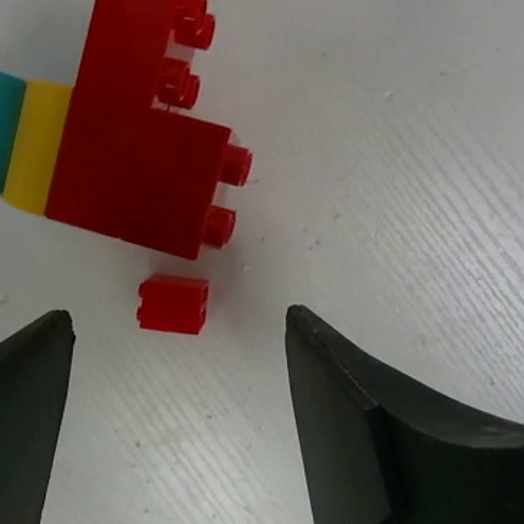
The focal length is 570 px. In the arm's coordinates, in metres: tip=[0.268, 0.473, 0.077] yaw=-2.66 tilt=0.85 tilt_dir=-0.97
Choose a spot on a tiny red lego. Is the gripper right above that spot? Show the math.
Tiny red lego: at (174, 300)
Going straight down, the gripper lands at: (196, 304)
Gap right in the picture: about -0.007 m
Gap up in the picture: about 0.001 m
Picture right, in the arm's axes = (cos(yaw), sin(yaw)) = (cos(-2.66), sin(-2.66)) = (-0.886, -0.463)
Picture up, in the arm's axes = (-sin(yaw), cos(yaw)) = (0.463, -0.886)
Move = gap right * picture right + gap up * picture up = -0.007 * (-0.886, -0.463) + 0.001 * (0.463, -0.886) = (0.007, 0.002) m
New position = tip + move = (0.268, 0.473) + (0.007, 0.002) = (0.275, 0.475) m
Distance to move = sqrt(0.007^2 + 0.002^2) = 0.007 m
Lined up (within 0.02 m)? 0.007 < 0.02, so yes
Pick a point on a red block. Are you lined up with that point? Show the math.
Red block: at (142, 167)
Going straight down, the gripper lands at: (196, 304)
Gap right in the picture: about -0.004 m
Gap up in the picture: about 0.038 m
Picture right, in the arm's axes = (cos(yaw), sin(yaw)) = (cos(-2.66), sin(-2.66)) = (-0.886, -0.463)
Picture up, in the arm's axes = (-sin(yaw), cos(yaw)) = (0.463, -0.886)
Move = gap right * picture right + gap up * picture up = -0.004 * (-0.886, -0.463) + 0.038 * (0.463, -0.886) = (0.021, -0.032) m
New position = tip + move = (0.268, 0.473) + (0.021, -0.032) = (0.289, 0.441) m
Distance to move = sqrt(0.021^2 + (-0.032)^2) = 0.038 m
Lined up (within 0.02 m)? 0.038 >= 0.02, so no
